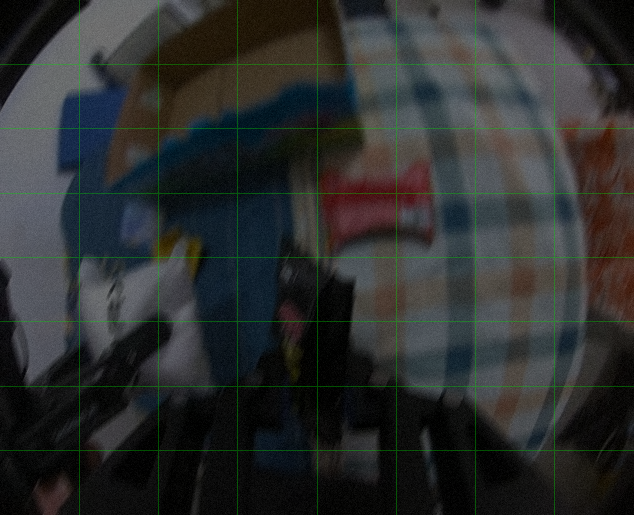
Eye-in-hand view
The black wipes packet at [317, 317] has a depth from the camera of 8.6 cm.
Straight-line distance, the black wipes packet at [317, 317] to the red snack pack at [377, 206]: 21.4 cm.
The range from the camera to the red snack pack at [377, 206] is 26.8 cm.
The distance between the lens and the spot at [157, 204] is 40.2 cm.
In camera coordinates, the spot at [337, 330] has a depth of 8.6 cm.
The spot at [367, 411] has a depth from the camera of 6.4 cm.
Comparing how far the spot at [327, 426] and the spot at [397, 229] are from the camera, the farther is the spot at [397, 229].
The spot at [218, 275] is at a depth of 35.5 cm.
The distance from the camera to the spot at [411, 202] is 25.8 cm.
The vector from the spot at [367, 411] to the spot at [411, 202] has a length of 24.6 cm.
